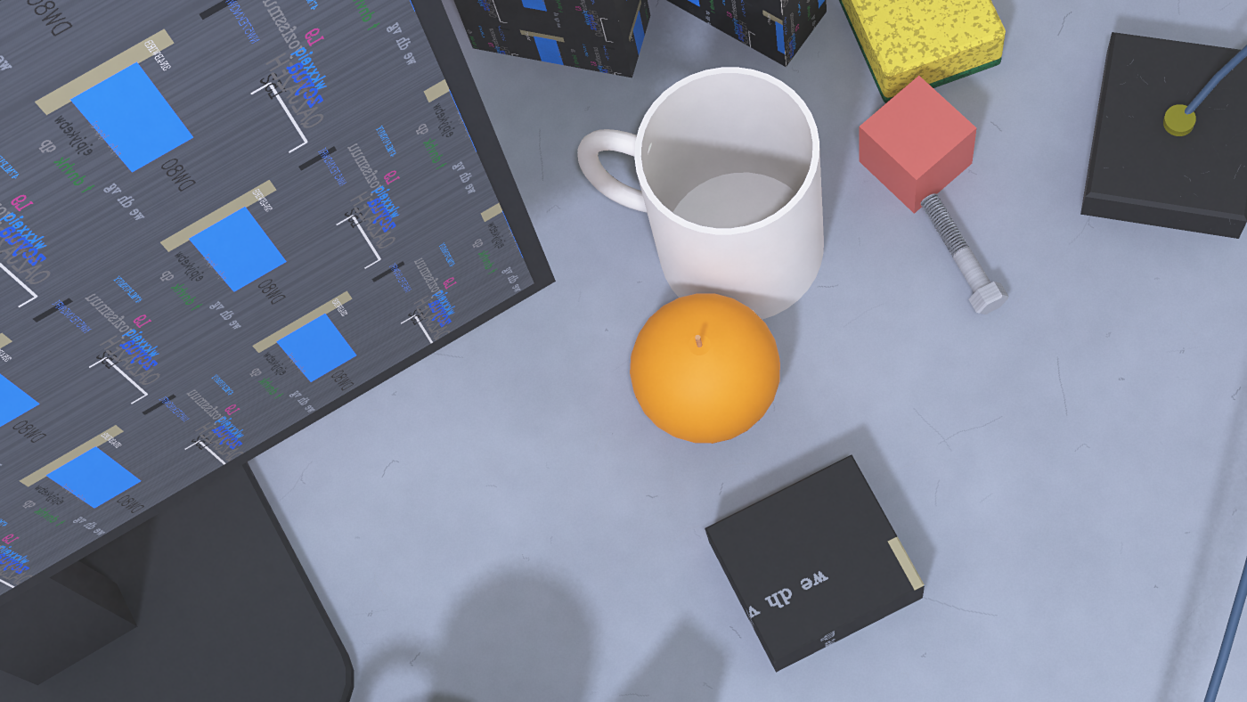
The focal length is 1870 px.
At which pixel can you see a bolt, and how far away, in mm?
(965, 258), 921 mm

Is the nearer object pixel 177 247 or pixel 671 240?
pixel 177 247

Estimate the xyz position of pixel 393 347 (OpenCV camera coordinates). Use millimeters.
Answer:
(-95, -1, 775)

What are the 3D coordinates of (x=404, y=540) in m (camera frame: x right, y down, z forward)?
(-0.107, 0.093, 0.919)

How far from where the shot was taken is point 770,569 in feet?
2.831

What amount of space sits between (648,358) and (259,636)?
23.2cm

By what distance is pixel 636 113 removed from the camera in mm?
983

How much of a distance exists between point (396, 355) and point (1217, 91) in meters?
0.431

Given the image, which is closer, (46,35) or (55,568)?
(46,35)

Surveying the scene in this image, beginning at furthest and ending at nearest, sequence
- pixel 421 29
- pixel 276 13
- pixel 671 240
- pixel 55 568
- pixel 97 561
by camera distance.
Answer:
pixel 97 561 > pixel 671 240 > pixel 55 568 > pixel 421 29 > pixel 276 13

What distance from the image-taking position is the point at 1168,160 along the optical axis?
0.912 meters

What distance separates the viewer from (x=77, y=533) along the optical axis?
0.765 metres

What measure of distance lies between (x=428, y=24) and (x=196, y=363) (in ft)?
0.590

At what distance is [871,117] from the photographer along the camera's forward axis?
92.2 cm

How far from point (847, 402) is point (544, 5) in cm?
24.9

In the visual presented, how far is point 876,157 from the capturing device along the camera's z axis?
0.933m

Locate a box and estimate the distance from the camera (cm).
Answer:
(815, 563), 86.1 cm

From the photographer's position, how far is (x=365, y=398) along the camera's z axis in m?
0.947

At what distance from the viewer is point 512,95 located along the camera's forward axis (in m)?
0.996
